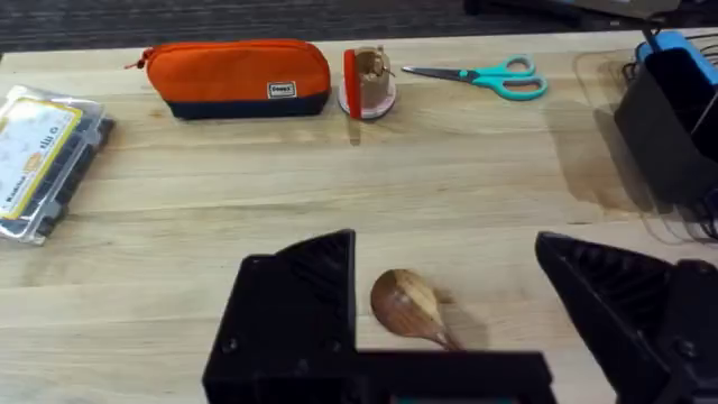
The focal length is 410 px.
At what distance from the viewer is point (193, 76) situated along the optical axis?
20.26 inches

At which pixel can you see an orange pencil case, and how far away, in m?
(238, 76), 0.517 m

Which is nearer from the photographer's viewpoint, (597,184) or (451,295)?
(451,295)

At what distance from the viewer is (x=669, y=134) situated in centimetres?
44.0

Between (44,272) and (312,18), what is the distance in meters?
1.638

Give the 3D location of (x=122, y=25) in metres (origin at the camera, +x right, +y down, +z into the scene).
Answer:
(-1.026, -0.796, 1.799)

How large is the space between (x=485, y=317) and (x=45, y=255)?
0.529m

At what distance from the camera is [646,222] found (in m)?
0.517

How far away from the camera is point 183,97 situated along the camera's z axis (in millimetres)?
535

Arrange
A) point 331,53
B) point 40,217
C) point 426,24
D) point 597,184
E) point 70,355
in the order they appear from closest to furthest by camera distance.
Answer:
point 70,355, point 40,217, point 597,184, point 331,53, point 426,24

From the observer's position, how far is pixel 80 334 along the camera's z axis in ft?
1.505

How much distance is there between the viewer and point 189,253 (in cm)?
49.6

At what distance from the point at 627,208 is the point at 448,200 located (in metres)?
0.230

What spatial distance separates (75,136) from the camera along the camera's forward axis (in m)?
0.519

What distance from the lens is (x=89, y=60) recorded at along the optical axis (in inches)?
24.12

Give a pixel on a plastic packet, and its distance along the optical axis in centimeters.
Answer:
[39, 158], 50.2 centimeters

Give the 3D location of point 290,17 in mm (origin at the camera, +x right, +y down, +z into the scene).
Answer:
(-295, -844, 1829)

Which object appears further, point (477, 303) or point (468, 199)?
point (468, 199)

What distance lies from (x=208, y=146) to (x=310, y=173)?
14.6 centimetres
